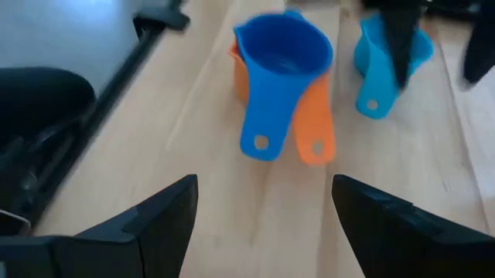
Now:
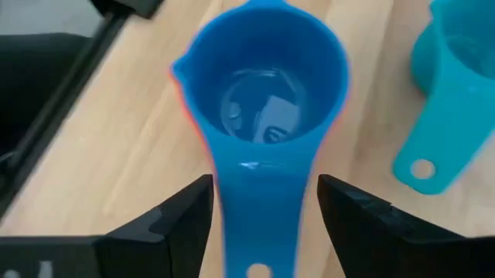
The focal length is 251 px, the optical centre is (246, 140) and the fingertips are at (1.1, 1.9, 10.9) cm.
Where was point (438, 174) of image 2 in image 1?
[380, 106]
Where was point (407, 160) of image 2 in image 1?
[363, 100]
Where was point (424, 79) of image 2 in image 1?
[363, 66]
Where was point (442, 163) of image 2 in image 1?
[381, 101]
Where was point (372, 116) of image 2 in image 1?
[337, 92]
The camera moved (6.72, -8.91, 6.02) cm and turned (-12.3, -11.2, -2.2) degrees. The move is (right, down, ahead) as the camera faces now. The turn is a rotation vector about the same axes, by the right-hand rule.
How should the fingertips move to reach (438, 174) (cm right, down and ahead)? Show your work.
In image 1: (380, 106)
Lens distortion: small
Without the rotation = (380, 106) rotated by (12.3, 11.2, 2.2) degrees = (465, 46)
Parallax in y = 46 - 174 = -128 px
Pixels from centre = 46 - 140 = -94 px
Depth = (focal length · move down - pixels from centre · move ahead) / parallax = (251 · (-8.91) - (-94) · 6.02) / (-128) = (-2236.41 - (-565.88)) / (-128) = -1670.53 / (-128) = 13.1 cm
Right of the camera ≈ 10.2 cm
Down from the camera ≈ 1.8 cm
Offset = (right, down, depth) - fingertips = (10.2, 1.8, 13.1) - (1.1, 1.9, 10.9) = (9.1, -0.1, 2.2) cm
Between the fingers? no
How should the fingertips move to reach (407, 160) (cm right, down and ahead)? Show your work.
In image 1: (363, 100)
Lens distortion: small
Without the rotation = (363, 100) rotated by (12.3, 11.2, 2.2) degrees = (443, 39)
Parallax in y = 39 - 160 = -121 px
Pixels from centre = 39 - 140 = -101 px
Depth = (focal length · move down - pixels from centre · move ahead) / parallax = (251 · (-8.91) - (-101) · 6.02) / (-121) = (-2236.41 - (-608.02)) / (-121) = -1628.39 / (-121) = 13.5 cm
Right of the camera = (x - centre x) · depth / focal length = (407 - 246) · 13.5 / 251 = 8.7 cm
Down from the camera = (y - centre y) · depth / focal length = (160 - 140) · 13.5 / 251 = 1.1 cm
Offset = (right, down, depth) - fingertips = (8.7, 1.1, 13.5) - (1.1, 1.9, 10.9) = (7.6, -0.8, 2.6) cm
Between the fingers? no
